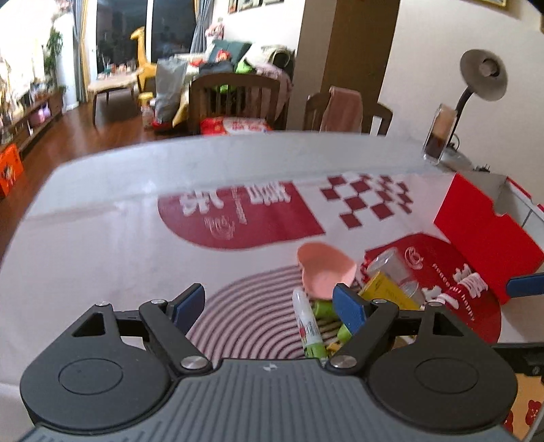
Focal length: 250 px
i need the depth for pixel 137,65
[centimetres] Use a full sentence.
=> The camera is separated from pixel 137,65 by 321.2 cm.
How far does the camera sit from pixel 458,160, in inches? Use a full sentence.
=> Seen from the camera, pixel 458,160 lies at a depth of 24.1 in.
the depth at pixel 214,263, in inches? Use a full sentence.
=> Pixel 214,263 appears at a camera distance of 11.1 in.
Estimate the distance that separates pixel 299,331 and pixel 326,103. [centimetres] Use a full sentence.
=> The segment joining pixel 299,331 and pixel 326,103 has a length of 97.6 cm.
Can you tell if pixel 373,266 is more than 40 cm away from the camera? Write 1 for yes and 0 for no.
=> 0
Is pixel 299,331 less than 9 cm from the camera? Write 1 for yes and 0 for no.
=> 0
